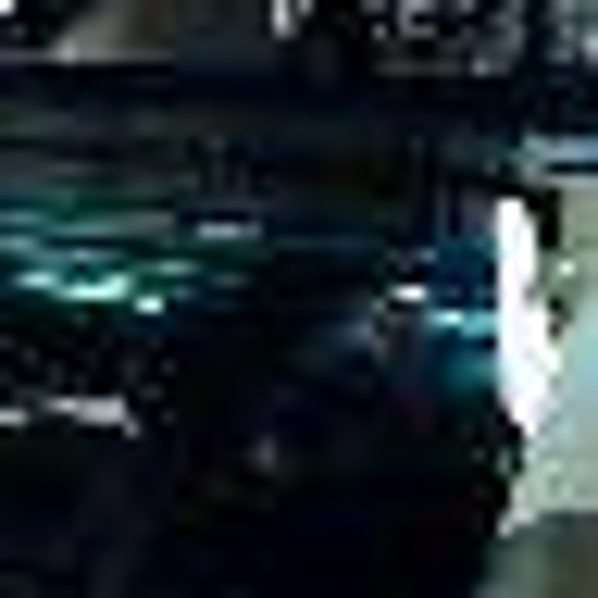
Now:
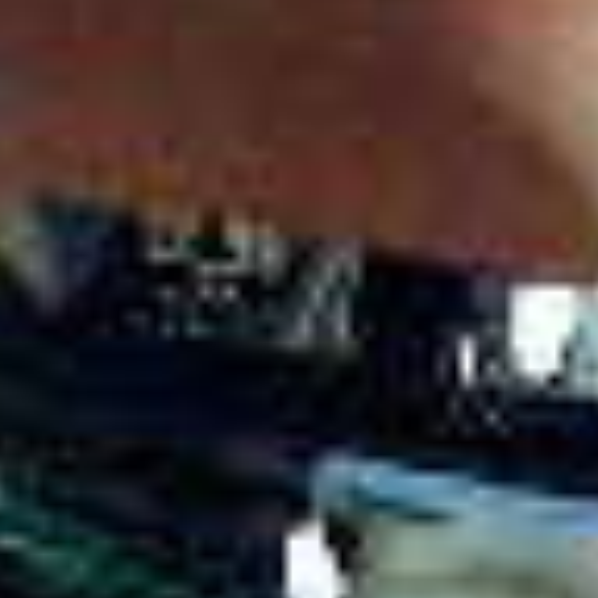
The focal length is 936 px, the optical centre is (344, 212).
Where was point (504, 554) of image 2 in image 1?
out of view
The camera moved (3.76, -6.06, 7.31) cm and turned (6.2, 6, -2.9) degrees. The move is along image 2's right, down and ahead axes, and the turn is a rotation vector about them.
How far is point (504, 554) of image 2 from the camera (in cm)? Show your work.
In image 1: out of view, so can't triangulate
Estimated depth ~ 25.5 cm
